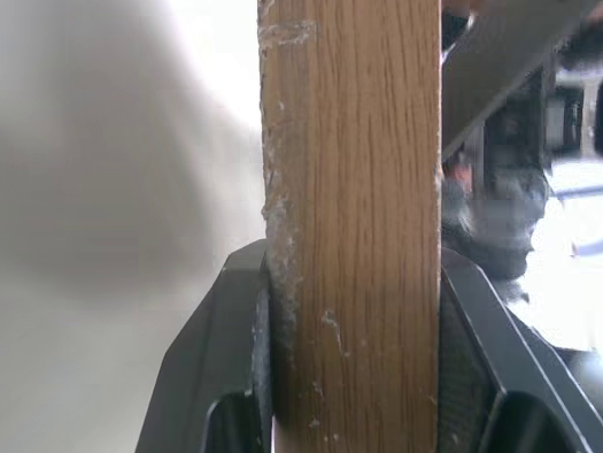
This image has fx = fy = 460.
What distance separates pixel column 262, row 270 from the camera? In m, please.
That's 0.077 m.

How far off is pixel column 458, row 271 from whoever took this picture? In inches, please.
About 2.9 in.

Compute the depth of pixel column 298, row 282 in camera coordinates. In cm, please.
Close to 6.9 cm.

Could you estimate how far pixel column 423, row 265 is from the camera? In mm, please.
Maybe 68 mm.

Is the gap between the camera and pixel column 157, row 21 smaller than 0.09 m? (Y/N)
N

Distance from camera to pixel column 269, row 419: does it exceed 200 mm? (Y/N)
N

